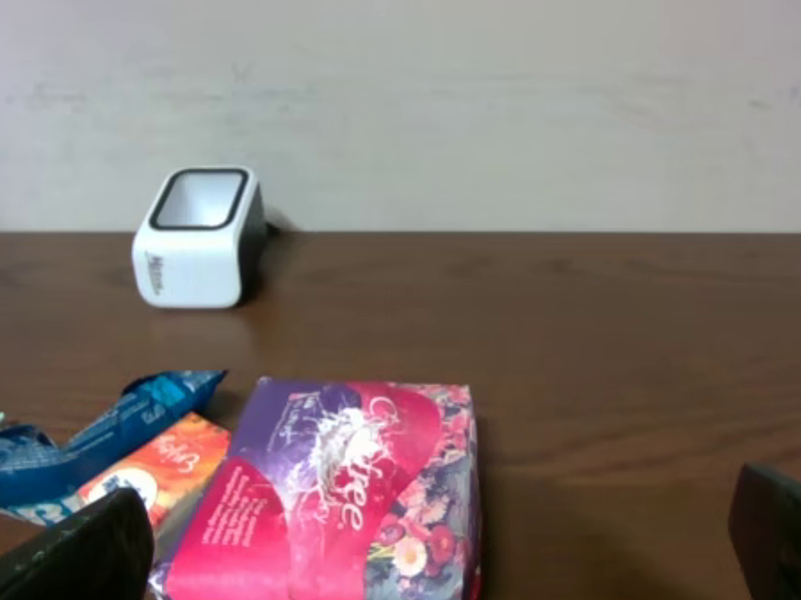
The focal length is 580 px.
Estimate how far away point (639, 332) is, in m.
0.442
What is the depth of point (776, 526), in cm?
8.3
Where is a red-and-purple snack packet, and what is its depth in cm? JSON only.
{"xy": [326, 551], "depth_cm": 21.8}
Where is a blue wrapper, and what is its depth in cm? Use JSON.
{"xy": [6, 469], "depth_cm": 27.3}
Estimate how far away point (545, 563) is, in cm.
27.4
